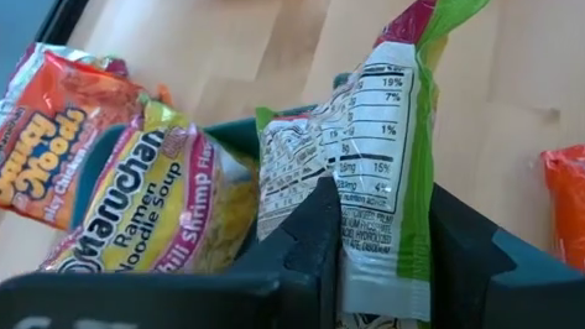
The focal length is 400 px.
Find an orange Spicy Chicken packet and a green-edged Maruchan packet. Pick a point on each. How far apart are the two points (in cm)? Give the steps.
Orange Spicy Chicken packet: pixel (78, 99), depth: about 33.2 cm
Green-edged Maruchan packet: pixel (359, 140), depth: about 9.7 cm
Difference across the image: about 22.2 cm
Depth difference = 33.2 - 9.7 = 23.5 cm
Distance = sqrt(difference across the image^2 + depth difference^2) = sqrt(22.2^2 + 23.5^2) = 32.3 cm
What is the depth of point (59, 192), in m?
0.311
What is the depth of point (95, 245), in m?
0.209
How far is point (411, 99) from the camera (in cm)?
9.9
